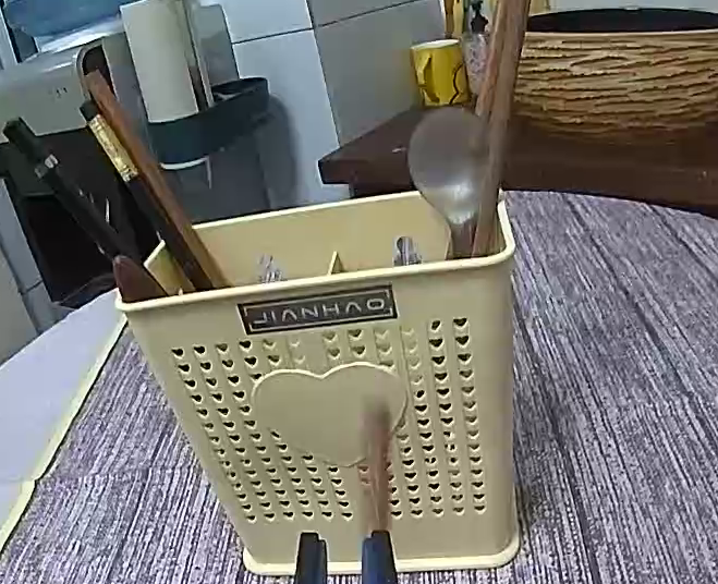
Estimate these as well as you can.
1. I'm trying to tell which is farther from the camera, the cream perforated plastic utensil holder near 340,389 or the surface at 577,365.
Farther: the surface at 577,365
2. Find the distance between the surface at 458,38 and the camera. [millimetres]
1093 mm, roughly.
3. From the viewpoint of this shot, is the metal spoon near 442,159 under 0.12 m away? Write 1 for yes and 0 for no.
0
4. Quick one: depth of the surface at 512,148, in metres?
That's 0.807 m.
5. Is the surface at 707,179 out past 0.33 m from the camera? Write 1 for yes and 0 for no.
1
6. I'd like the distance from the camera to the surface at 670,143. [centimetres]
The surface at 670,143 sits about 74.2 cm away.
